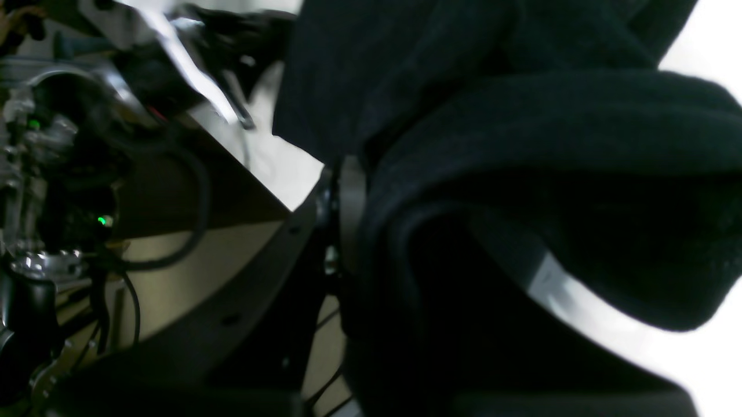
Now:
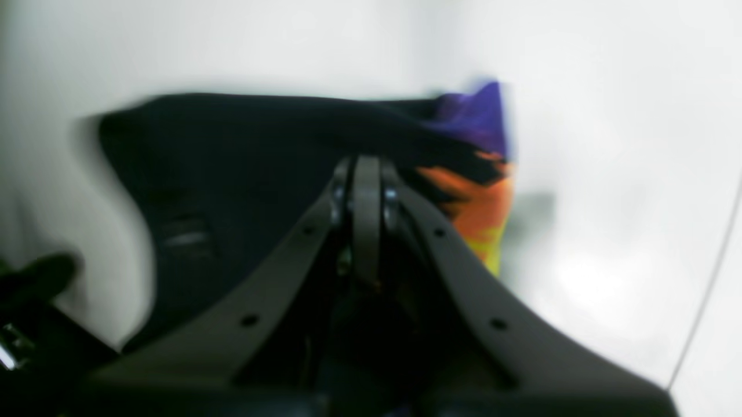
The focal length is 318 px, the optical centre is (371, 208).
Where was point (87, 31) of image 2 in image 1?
out of view
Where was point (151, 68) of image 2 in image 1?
out of view
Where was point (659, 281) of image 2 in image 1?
out of view
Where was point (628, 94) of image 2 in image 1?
out of view
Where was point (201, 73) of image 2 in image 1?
out of view
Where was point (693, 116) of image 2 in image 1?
out of view
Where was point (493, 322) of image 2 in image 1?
on the gripper
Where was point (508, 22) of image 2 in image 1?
out of view
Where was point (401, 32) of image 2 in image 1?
out of view
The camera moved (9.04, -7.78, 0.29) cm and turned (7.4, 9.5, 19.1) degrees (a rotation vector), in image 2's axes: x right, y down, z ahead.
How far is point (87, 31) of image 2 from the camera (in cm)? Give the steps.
Match in image 1: out of view, so can't triangulate
Depth by eye ≈ 26.9 cm
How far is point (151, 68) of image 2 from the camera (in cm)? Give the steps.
Match in image 1: out of view, so can't triangulate
Depth by eye ≈ 24.2 cm
